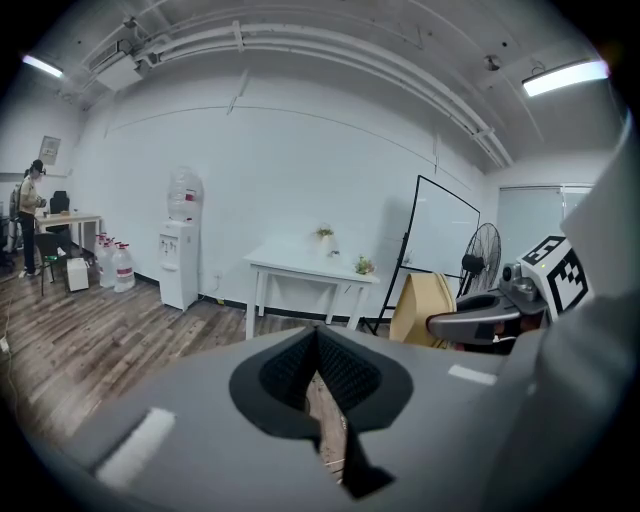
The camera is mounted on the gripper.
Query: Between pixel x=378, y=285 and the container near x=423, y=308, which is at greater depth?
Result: pixel x=378, y=285
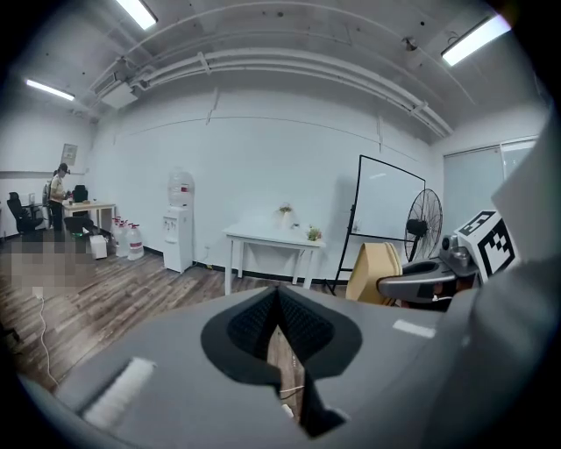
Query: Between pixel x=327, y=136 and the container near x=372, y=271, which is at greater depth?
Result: pixel x=327, y=136
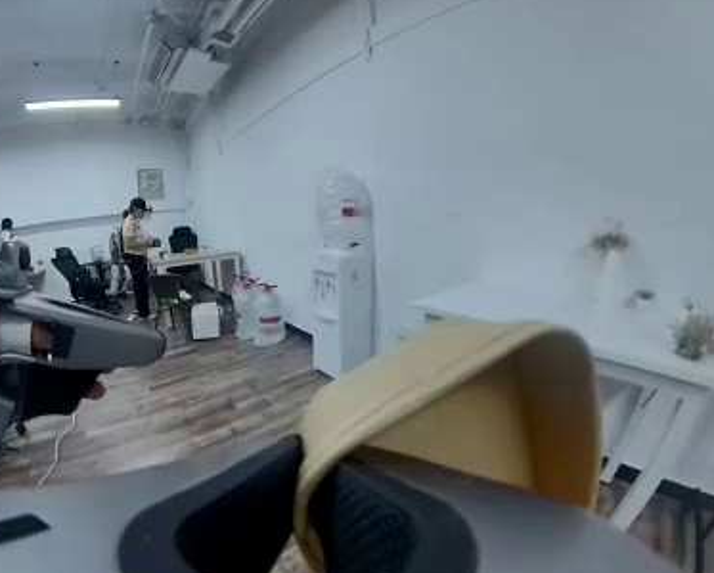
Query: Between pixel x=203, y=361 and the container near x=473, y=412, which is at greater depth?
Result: pixel x=203, y=361
